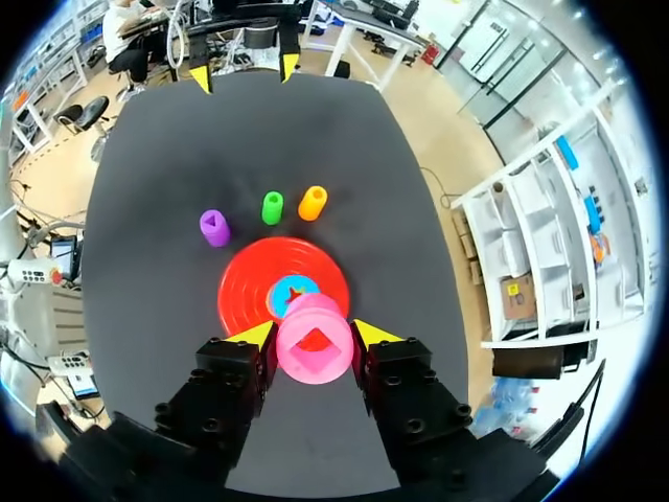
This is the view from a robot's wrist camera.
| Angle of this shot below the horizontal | 67° |
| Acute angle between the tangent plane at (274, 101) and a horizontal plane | 0° |
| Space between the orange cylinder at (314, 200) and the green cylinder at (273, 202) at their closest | 2.9 cm |
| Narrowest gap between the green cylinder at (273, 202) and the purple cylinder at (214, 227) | 4.8 cm |
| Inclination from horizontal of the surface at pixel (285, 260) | 4° |
